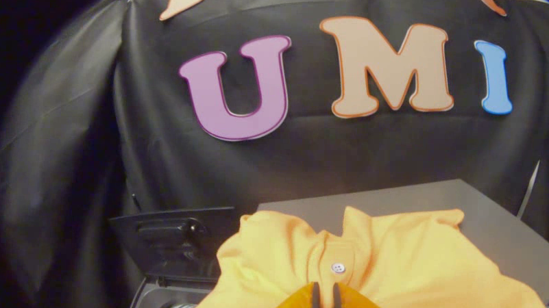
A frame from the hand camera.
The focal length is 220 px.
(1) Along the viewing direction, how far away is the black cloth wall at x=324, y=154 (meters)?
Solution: 0.523 meters
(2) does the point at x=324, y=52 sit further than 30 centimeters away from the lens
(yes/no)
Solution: yes
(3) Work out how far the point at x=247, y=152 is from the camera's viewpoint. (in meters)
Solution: 0.552 meters
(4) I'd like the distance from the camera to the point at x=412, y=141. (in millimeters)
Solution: 482 millimeters
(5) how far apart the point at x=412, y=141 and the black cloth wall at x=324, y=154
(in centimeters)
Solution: 22.5 centimeters
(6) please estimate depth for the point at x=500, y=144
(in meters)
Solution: 0.424 meters
